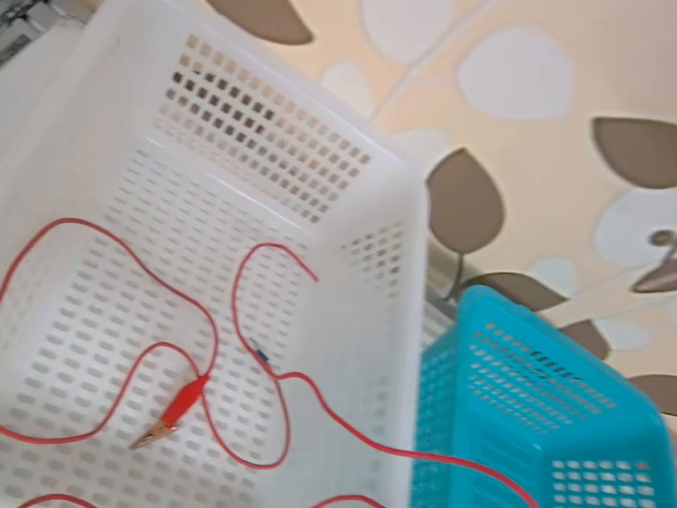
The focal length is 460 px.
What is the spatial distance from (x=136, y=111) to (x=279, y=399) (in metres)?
0.237

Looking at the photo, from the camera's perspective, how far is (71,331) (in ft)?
0.909

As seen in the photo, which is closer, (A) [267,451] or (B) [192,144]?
(A) [267,451]

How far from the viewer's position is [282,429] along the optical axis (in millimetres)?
336

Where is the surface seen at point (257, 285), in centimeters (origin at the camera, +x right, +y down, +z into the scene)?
(-7.0, 2.6, 38.2)

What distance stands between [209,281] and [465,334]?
19.5 cm

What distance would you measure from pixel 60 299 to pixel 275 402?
172 millimetres

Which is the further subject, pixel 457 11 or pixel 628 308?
pixel 628 308

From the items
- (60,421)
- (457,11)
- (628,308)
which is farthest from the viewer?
(628,308)

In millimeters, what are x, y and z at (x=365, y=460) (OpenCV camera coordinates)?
(15, 118, 280)

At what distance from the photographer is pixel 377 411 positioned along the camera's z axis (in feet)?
0.965

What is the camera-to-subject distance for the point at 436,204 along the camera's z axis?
1.550 feet

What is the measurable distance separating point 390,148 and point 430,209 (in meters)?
0.105

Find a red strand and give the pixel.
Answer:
(379, 449)

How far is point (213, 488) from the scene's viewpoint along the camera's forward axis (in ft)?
0.962

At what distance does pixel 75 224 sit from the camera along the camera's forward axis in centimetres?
29.7

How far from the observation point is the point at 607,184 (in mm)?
419

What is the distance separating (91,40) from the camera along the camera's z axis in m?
0.257
